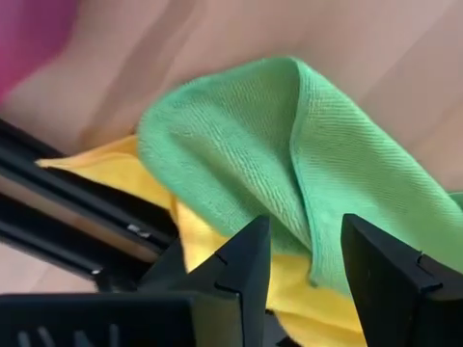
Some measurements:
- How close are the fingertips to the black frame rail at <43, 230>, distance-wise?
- 19.9 cm.
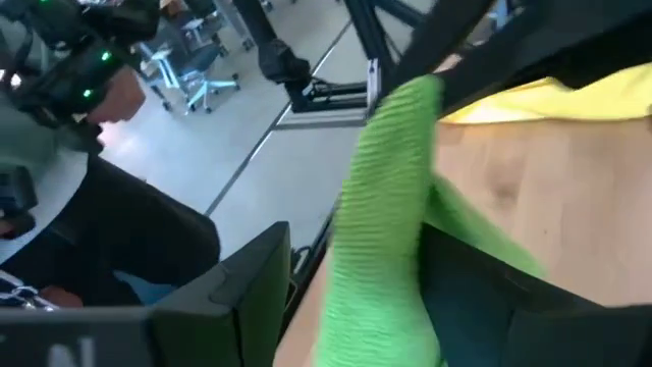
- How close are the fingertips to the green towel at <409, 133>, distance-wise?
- 3.9 cm.
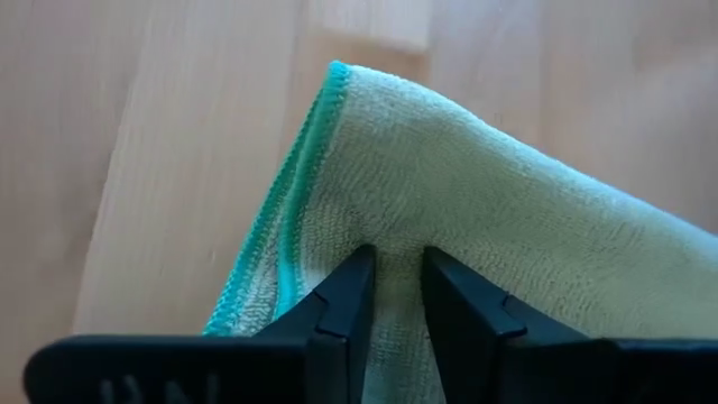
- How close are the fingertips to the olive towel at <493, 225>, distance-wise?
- 3.2 cm.
